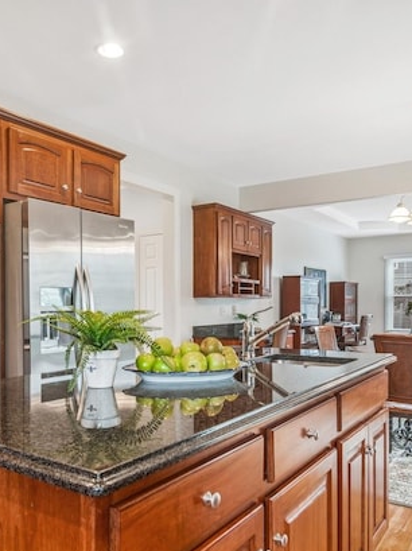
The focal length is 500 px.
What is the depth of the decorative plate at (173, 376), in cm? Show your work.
Opposite edges: (123, 370), (235, 374)
Real span ≈ 34.9 cm
Apparent span = √((235 - 123)² + (374 - 370)²) = 112 px
Distance = focal length · real span / apparent span = 500 · 34.9 / 112 = 155.8 cm
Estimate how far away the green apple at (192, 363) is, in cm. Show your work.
Opposite edges: (180, 361), (207, 361)
Real span ≈ 8.4 cm
Apparent span = 207 - 180 = 27 px
Distance = focal length · real span / apparent span = 500 · 8.4 / 27 = 155.6 cm
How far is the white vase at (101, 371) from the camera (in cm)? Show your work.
Opposite edges: (101, 350), (101, 389)
Real span ≈ 11.0 cm
Apparent span = 389 - 350 = 39 px
Distance = focal length · real span / apparent span = 500 · 11.0 / 39 = 141.0 cm
